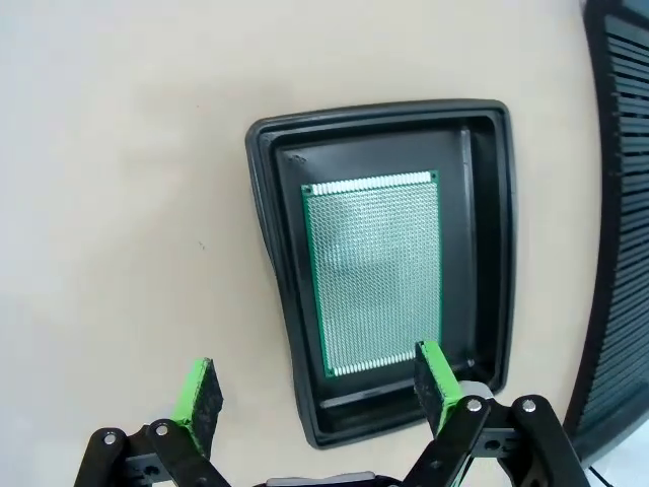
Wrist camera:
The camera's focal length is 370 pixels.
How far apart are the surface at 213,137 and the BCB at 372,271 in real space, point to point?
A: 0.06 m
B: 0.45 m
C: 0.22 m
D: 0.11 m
D
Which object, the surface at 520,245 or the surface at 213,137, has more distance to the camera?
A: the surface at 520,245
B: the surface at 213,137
A
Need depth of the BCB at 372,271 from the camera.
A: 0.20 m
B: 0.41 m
A
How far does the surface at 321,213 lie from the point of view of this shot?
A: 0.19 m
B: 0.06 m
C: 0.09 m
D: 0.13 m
A
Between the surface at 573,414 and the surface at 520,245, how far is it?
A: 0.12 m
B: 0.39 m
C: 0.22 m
C
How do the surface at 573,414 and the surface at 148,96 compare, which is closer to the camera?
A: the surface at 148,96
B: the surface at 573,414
A
